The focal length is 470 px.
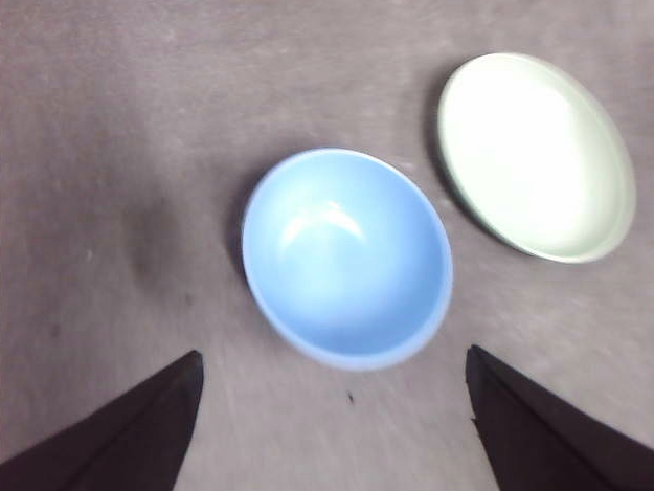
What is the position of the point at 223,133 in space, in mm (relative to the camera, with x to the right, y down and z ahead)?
(-75, -82, 349)

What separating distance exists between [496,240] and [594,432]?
0.337 meters

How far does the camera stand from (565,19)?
0.531m

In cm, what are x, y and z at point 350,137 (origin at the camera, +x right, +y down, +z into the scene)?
(1.9, -8.7, 38.4)

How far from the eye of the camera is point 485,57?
42.4 centimetres

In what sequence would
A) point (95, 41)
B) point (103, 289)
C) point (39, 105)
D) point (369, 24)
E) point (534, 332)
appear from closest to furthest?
point (103, 289) < point (39, 105) < point (95, 41) < point (534, 332) < point (369, 24)

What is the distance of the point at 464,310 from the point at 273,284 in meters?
0.156

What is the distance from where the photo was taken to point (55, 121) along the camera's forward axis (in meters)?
0.312

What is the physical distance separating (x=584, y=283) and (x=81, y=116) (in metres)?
0.419

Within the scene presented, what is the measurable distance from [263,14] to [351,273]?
0.229 metres

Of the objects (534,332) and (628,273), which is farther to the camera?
(628,273)

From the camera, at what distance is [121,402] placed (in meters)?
0.094

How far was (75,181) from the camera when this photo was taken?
0.305 m

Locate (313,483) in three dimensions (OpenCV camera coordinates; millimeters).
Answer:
(-8, 147, 294)

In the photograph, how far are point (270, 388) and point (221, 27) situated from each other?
0.276m

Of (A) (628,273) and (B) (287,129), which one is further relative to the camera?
(A) (628,273)

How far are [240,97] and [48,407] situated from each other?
240mm

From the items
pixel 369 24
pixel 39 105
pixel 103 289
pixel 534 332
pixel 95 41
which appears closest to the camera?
pixel 103 289

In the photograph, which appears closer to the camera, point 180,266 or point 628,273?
point 180,266

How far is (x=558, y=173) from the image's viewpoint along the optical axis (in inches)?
17.32

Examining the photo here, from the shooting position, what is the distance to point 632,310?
0.426m

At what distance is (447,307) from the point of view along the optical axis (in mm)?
365

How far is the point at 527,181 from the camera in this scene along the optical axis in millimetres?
428
